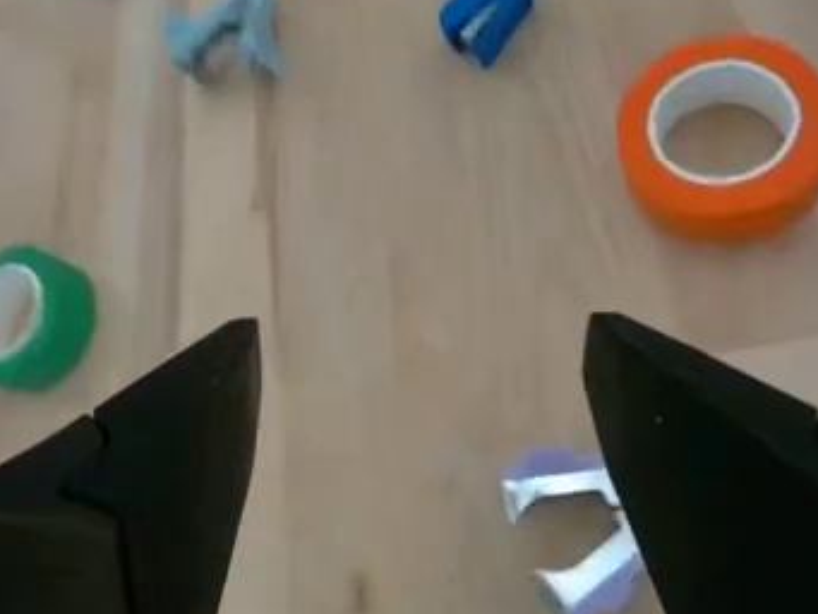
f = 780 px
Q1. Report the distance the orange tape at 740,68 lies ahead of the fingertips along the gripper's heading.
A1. About 14.9 cm

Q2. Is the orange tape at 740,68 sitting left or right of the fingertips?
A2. Right

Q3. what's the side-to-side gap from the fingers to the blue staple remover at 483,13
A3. Right: 4.3 cm

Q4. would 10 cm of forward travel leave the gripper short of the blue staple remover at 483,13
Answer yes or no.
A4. Yes

